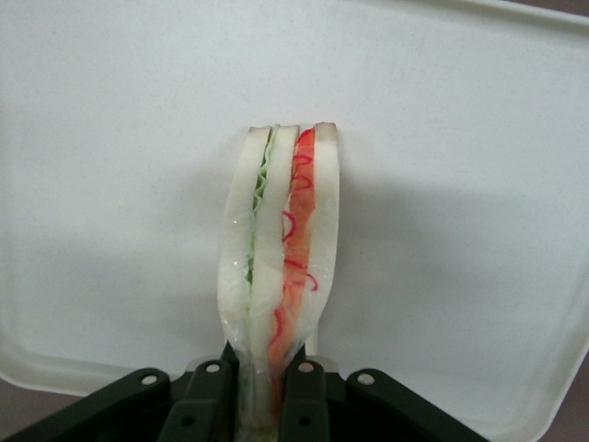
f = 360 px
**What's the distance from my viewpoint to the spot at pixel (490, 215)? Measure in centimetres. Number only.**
20

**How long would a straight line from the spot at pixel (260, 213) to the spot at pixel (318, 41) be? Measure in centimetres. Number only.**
10

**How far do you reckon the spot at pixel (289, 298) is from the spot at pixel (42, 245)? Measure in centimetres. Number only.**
18

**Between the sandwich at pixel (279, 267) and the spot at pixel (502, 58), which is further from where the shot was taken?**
spot at pixel (502, 58)

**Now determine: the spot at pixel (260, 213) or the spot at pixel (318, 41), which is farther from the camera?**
spot at pixel (318, 41)

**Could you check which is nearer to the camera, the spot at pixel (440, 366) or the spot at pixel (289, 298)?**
spot at pixel (289, 298)

